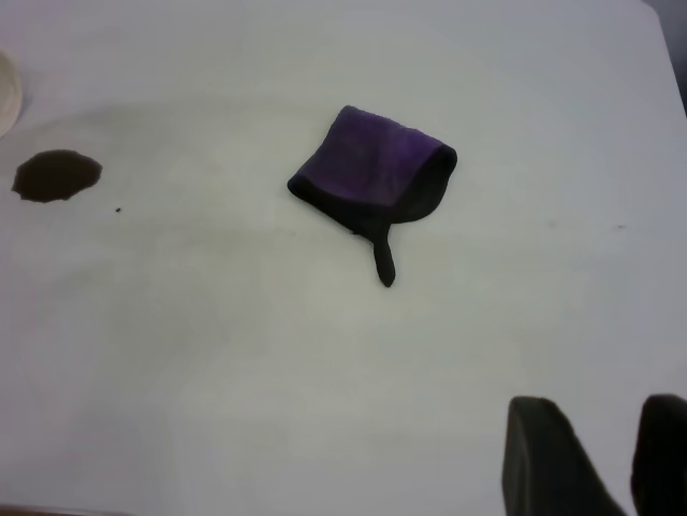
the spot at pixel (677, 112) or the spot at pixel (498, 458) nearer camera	The spot at pixel (498, 458).
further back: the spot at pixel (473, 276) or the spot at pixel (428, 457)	The spot at pixel (473, 276).
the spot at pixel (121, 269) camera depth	532mm.
